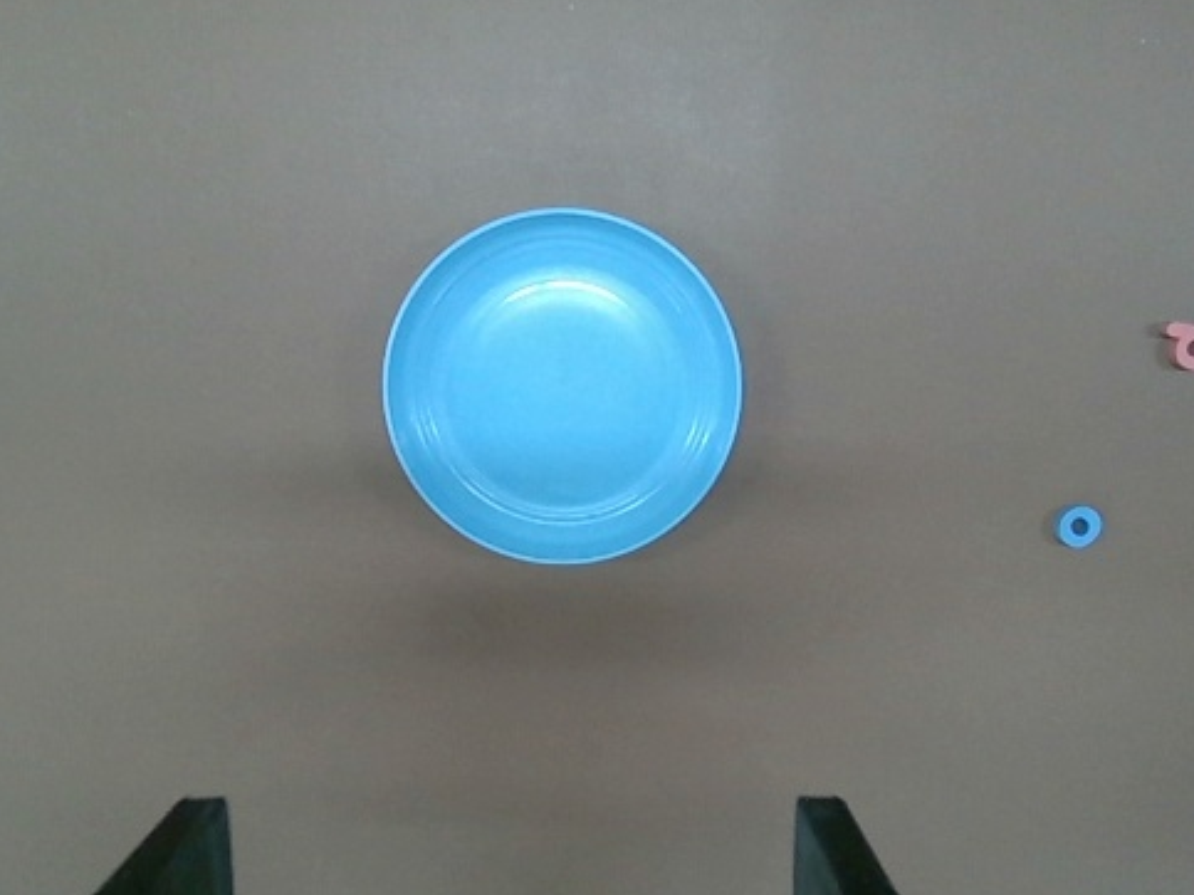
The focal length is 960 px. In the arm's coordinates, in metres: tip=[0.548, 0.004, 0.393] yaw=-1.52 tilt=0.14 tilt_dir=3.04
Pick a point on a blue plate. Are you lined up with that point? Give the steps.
Blue plate: pixel (559, 372)
Spot straight below the gripper: (572, 414)
Error right in the image ≈ -0.006 m
Error up in the image ≈ 0.024 m
Image right, in the arm's axes = (cos(yaw), sin(yaw)) = (cos(-1.52), sin(-1.52)) = (0.051, -0.999)
Image up, in the arm's axes = (-sin(yaw), cos(yaw)) = (0.999, 0.051)
Move = error right · image right + error up · image up = -0.006 · (0.051, -0.999) + 0.024 · (0.999, 0.051) = (0.024, 0.007) m
Target = tip + move = (0.548, 0.004) + (0.024, 0.007) = (0.572, 0.011) m
Distance to move = √(0.024² + 0.007²) = 0.025 m
Lined up (within 0.02 m)? 0.025 ≥ 0.02, so no
